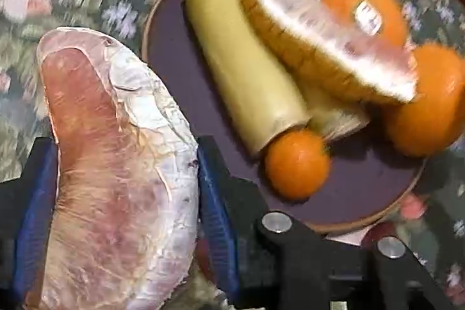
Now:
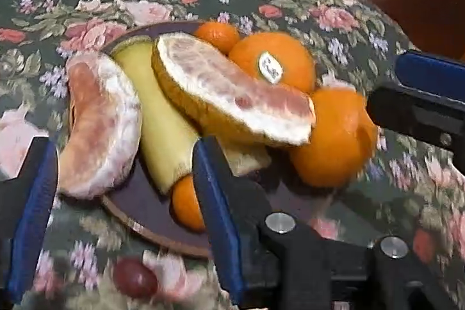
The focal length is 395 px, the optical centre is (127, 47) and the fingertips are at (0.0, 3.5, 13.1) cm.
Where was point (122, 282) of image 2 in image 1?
[202, 264]
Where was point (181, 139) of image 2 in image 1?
[281, 87]
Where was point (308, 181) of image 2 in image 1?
[404, 148]
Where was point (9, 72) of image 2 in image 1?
[66, 5]
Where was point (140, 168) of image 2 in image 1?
[223, 125]
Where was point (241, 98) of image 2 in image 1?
[349, 44]
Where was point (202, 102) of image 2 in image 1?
[307, 46]
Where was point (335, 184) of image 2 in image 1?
[429, 153]
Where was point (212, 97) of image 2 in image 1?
[318, 41]
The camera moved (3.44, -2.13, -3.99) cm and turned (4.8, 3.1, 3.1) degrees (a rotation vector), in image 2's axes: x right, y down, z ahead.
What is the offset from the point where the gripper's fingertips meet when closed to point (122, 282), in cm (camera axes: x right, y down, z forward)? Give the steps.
Same point in image 1: (202, 264)
Lens distortion: too large to triangulate
Estimated depth ≈ 17.6 cm
Right of the camera ≈ -0.2 cm
Down from the camera ≈ 12.0 cm
From the fingertips = (right, down, depth) - fingertips = (-0.2, 12.0, 17.6) - (0.0, 3.5, 13.1) = (-0.2, 8.5, 4.5) cm
Between the fingers? no
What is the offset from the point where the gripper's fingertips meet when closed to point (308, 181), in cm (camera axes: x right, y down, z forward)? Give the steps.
Same point in image 1: (404, 148)
Lens distortion: too large to triangulate
Estimated depth ≈ 21.9 cm
Right of the camera ≈ 11.4 cm
Down from the camera ≈ 8.4 cm
From the fingertips = (right, down, depth) - fingertips = (11.4, 8.4, 21.9) - (0.0, 3.5, 13.1) = (11.4, 4.9, 8.8) cm
Between the fingers? no
